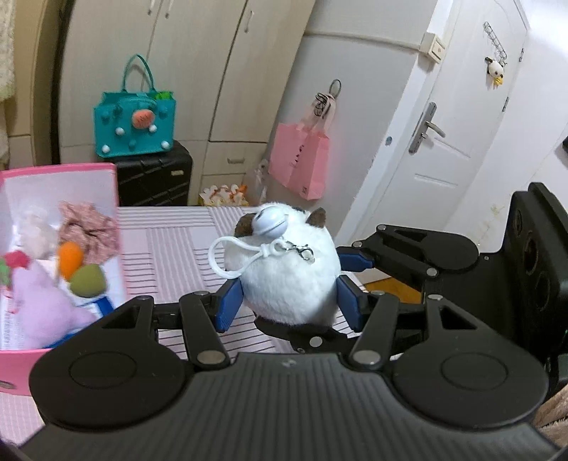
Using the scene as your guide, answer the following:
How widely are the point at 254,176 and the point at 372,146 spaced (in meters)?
0.70

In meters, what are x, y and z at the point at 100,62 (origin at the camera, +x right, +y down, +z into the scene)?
(-0.691, -0.582, 0.668)

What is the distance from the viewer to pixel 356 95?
3.025 feet

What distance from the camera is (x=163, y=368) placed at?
50mm

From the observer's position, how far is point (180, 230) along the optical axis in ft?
1.42

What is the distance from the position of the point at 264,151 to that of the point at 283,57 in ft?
1.73

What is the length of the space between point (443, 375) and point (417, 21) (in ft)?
3.34

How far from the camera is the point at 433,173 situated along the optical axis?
110.5 centimetres

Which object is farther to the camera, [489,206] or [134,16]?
[489,206]

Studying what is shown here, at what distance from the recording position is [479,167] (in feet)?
4.25

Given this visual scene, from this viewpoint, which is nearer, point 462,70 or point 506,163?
point 462,70

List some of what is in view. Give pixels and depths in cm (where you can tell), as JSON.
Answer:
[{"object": "lilac plush", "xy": [43, 301]}, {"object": "black suitcase", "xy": [153, 173], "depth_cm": 88.0}, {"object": "striped tabletop", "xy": [170, 255], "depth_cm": 38.1}]

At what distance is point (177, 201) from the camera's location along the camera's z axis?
102.4 cm

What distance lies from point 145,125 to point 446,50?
1116 mm

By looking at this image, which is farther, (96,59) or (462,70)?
(462,70)

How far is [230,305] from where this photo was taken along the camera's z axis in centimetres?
12.3

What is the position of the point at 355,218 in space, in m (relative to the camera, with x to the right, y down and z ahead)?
(0.277, -0.005, 1.047)

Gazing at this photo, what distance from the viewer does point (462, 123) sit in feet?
3.25
